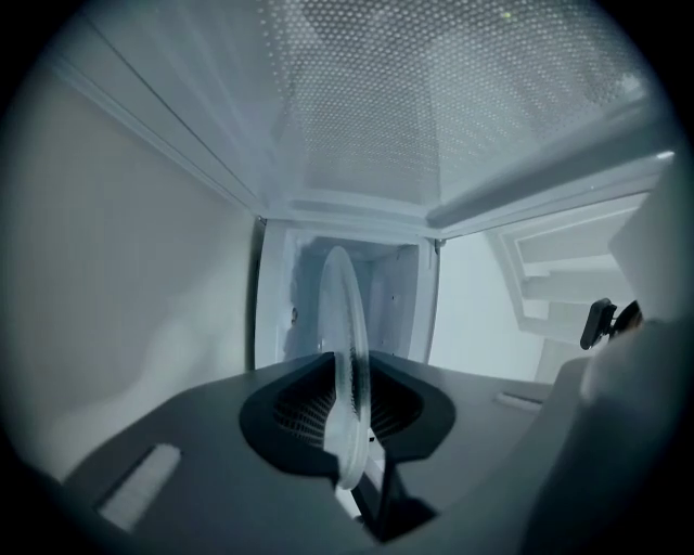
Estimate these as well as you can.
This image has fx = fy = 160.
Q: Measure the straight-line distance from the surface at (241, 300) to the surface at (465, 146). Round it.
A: approx. 10 inches
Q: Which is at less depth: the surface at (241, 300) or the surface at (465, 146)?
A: the surface at (465, 146)
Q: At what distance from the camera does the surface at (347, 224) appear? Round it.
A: approx. 7 inches
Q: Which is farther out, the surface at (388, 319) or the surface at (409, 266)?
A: the surface at (388, 319)
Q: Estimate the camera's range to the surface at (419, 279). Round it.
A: approx. 8 inches
